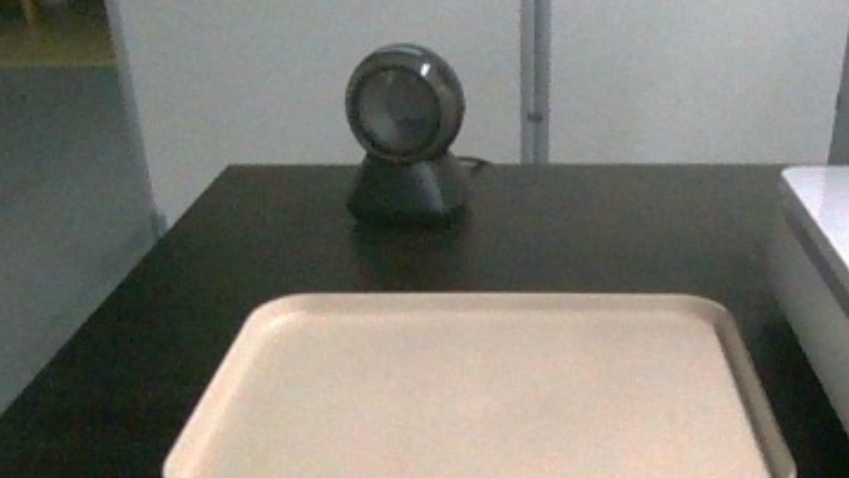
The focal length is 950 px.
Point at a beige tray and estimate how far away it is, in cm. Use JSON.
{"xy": [530, 405], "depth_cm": 51.9}
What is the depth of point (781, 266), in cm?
58.1
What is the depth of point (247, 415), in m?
0.513
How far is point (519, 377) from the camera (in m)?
0.548
